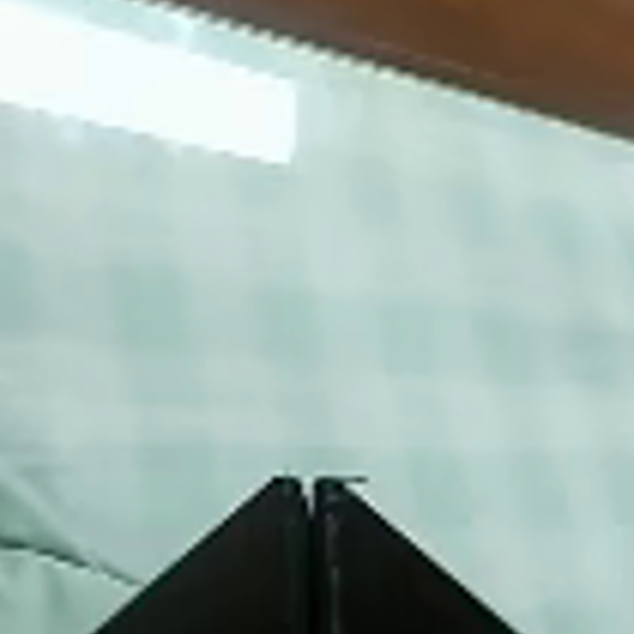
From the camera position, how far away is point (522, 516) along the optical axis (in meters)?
0.726

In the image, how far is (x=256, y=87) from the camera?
2.301ft

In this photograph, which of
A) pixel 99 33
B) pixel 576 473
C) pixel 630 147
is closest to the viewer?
pixel 99 33

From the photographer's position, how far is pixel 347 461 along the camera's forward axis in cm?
65.5

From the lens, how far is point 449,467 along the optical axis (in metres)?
0.702

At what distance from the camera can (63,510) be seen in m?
0.543

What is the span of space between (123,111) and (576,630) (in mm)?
338

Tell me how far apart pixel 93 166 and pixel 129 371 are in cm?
9.1

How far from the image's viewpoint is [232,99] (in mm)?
686

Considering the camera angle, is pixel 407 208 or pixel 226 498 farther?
pixel 407 208

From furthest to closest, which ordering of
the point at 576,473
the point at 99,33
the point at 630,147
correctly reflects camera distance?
the point at 630,147 > the point at 576,473 > the point at 99,33

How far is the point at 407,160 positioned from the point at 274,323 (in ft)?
0.504

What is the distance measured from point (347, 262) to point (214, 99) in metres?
0.101

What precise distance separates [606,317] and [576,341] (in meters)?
0.041

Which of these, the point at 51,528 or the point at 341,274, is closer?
the point at 51,528

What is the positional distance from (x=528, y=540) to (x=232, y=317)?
20.0 cm

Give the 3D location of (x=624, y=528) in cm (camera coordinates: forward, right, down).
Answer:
(78.2, 16.6, 11.4)

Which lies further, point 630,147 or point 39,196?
point 630,147

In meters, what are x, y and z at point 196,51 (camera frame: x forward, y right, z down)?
(0.680, -0.057, -0.125)

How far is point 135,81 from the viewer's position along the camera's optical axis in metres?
0.647

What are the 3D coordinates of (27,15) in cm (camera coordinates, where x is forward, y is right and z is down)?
(61.6, -12.3, -12.8)

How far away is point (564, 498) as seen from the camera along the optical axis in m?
0.754

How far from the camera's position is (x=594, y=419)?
31.43 inches
